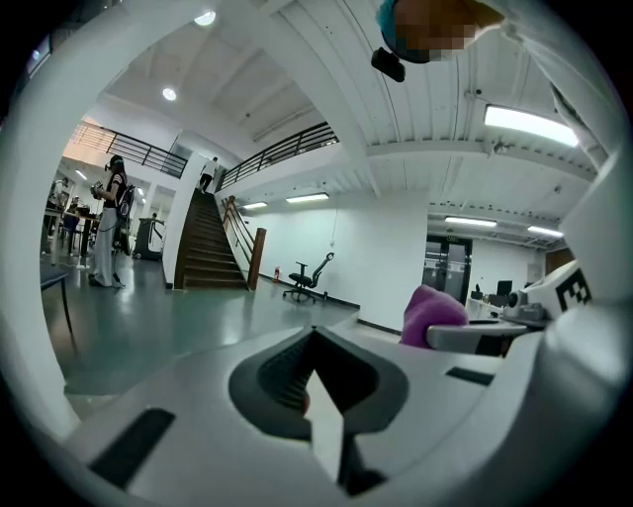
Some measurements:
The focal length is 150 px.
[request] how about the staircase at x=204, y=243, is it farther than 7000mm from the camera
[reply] No.
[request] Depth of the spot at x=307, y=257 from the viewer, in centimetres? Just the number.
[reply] 371.8
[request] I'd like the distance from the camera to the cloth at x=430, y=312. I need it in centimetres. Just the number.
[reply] 13.4
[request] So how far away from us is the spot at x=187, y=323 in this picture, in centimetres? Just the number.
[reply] 106.6
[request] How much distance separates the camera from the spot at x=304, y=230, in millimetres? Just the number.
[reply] 3905
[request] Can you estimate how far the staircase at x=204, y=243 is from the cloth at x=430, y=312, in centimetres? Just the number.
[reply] 374.9
